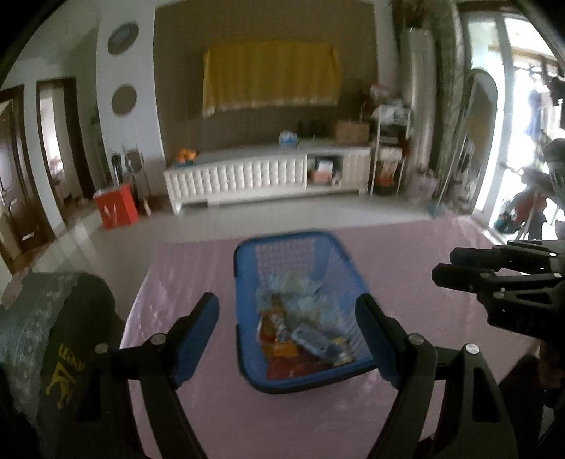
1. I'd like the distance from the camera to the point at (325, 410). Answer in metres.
0.23
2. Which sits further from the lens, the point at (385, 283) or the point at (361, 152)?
point at (361, 152)
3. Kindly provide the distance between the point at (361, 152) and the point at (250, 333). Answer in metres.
1.70
